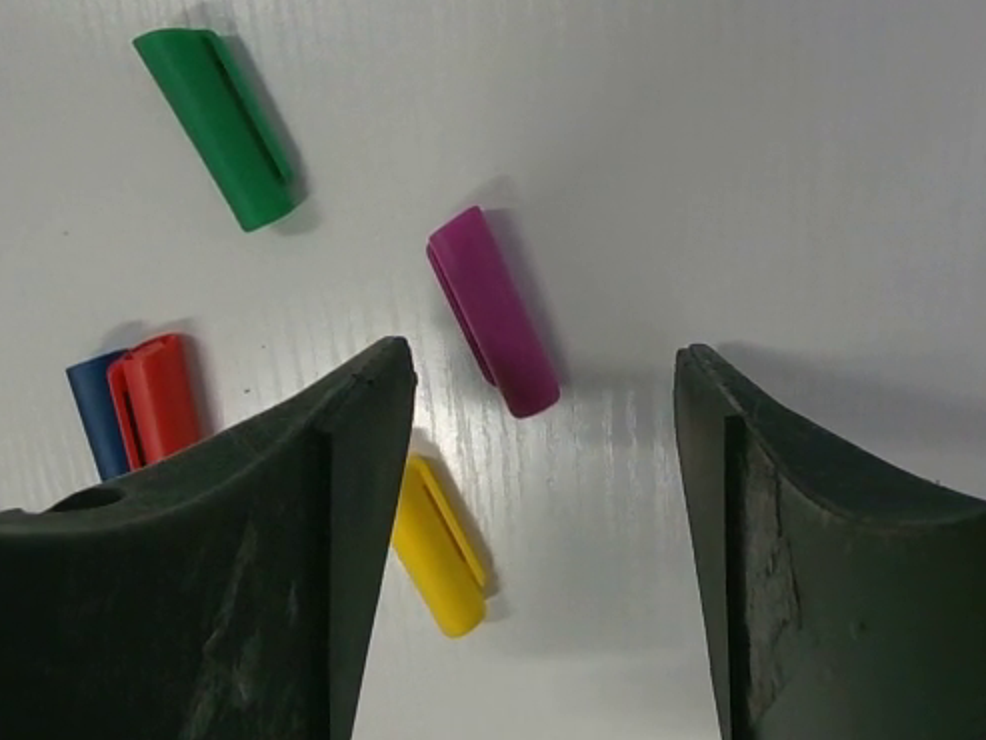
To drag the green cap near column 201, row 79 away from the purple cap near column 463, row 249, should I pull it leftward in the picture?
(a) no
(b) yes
(b) yes
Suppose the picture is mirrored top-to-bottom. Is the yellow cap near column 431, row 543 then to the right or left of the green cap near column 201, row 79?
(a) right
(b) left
(a) right
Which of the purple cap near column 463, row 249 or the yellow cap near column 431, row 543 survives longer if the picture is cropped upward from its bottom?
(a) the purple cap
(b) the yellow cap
(a) the purple cap
